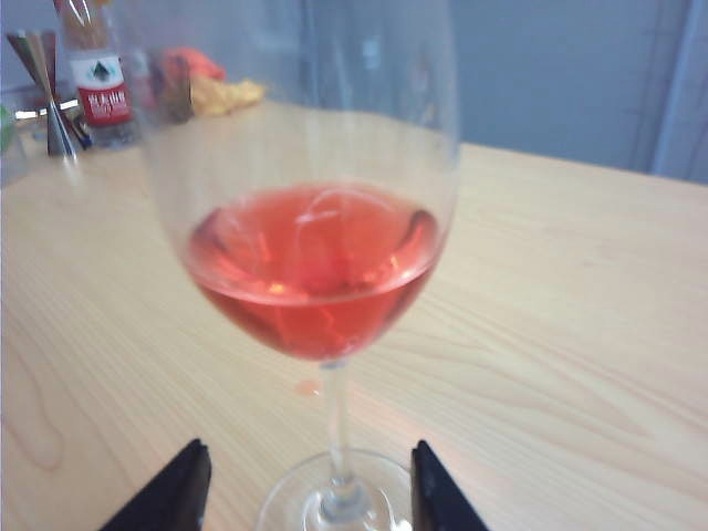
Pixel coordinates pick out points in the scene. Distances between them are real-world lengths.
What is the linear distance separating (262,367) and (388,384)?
0.257ft

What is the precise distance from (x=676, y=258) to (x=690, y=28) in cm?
136.2

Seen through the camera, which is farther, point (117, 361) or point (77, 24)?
point (77, 24)

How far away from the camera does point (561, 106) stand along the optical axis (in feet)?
5.612

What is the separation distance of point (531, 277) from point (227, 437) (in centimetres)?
25.4

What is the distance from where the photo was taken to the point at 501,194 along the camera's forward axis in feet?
1.827

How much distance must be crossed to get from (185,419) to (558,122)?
1756 mm

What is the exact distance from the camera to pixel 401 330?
33.7cm

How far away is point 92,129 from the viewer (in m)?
0.775

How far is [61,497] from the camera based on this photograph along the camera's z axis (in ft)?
0.761

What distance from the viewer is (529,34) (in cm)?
167.7

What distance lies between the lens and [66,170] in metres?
0.710

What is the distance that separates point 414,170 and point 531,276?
0.902 ft

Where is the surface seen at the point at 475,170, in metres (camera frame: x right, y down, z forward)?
(0.144, -0.117, 0.633)

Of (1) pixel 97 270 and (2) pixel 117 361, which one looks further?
(1) pixel 97 270

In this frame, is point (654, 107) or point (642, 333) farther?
point (654, 107)

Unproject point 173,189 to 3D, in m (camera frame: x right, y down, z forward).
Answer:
(-0.220, -0.087, 0.593)

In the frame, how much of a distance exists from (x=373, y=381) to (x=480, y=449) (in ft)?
0.239

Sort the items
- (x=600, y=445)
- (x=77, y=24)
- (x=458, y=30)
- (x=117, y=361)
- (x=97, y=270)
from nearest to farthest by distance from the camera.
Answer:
(x=600, y=445), (x=117, y=361), (x=97, y=270), (x=77, y=24), (x=458, y=30)

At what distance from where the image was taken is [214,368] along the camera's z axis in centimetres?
30.9

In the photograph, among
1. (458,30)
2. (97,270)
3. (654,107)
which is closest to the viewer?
(97,270)

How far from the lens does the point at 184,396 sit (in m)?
0.288

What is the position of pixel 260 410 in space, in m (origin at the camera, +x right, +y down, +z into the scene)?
(-0.055, 0.080, 0.276)
